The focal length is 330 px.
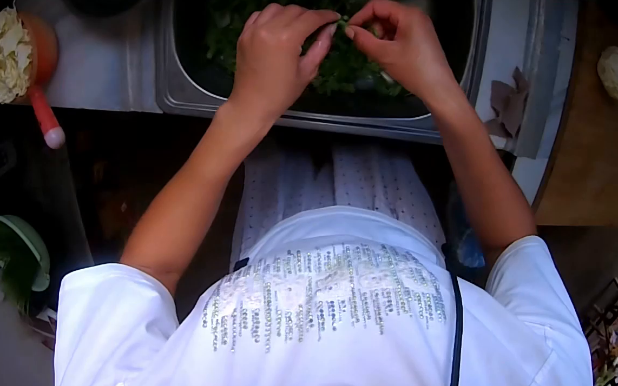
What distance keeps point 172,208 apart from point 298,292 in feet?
0.493

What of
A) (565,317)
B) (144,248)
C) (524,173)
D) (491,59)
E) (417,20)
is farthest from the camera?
(524,173)

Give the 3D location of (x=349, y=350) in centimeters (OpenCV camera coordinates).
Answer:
(3.1, 11.5, 22.2)

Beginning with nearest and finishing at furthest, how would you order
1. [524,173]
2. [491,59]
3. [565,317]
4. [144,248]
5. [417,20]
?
[565,317]
[417,20]
[144,248]
[491,59]
[524,173]

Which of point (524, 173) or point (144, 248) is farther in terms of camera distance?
point (524, 173)

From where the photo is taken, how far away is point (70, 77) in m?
0.485

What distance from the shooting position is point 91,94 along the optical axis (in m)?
0.497

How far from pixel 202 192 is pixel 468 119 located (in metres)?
0.266

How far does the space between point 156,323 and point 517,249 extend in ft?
1.182

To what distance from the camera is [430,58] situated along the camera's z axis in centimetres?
26.9

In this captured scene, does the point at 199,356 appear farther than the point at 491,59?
No

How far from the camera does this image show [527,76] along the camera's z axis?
18.32 inches

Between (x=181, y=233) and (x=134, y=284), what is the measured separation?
0.249 ft

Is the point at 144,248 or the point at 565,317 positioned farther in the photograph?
the point at 144,248

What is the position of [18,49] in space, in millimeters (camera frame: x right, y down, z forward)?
(-476, -218, 352)

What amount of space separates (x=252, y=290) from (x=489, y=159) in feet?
0.831

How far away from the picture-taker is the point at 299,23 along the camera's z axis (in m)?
0.271

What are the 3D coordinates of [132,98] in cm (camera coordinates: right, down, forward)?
(-30.8, -15.8, 50.7)

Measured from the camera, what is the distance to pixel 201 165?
0.309 metres

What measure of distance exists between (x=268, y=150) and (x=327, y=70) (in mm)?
231

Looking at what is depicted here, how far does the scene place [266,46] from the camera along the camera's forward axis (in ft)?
0.872

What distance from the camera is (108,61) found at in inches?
18.71

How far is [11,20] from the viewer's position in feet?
1.109
